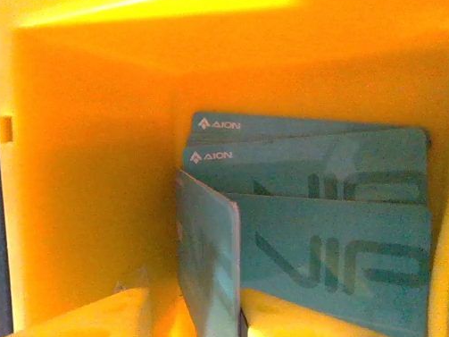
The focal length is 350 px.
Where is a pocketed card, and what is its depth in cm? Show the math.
Location: (379, 165)
Edge pixels: (184, 165), (426, 165)
Size in the image = 426 - 184 = 242 px
Real size: about 8.3 cm
Distance from the camera = focal length * real size / size in the image = 350 * 8.3 / 242 = 12.0 cm
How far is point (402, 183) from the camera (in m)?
0.109
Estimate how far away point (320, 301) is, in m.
0.125
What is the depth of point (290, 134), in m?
0.128
